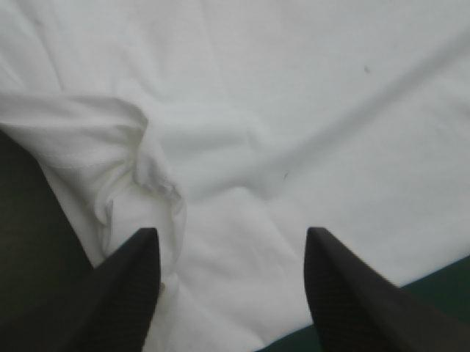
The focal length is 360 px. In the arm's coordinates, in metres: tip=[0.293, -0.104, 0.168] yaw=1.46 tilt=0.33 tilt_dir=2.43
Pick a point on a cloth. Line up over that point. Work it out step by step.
Cloth: at (230, 126)
Going straight down, the gripper lands at: (205, 200)
Offset right in the picture ≈ 0.016 m
Offset up in the picture ≈ 0.042 m
Picture right, in the arm's axes = (cos(yaw), sin(yaw)) = (cos(1.46), sin(1.46)) = (0.111, 0.994)
Picture up, in the arm's axes = (-sin(yaw), cos(yaw)) = (-0.994, 0.111)
Move = offset right × picture right + offset up × picture up = 0.016 × (0.111, 0.994) + 0.042 × (-0.994, 0.111) = (-0.040, 0.021) m
Target = tip + move = (0.293, -0.104) + (-0.040, 0.021) = (0.253, -0.083) m
Length of the move = √((-0.040)² + 0.021²) = 0.045 m
Already lined up (within 0.02 m)? 0.045 ≥ 0.02, so no
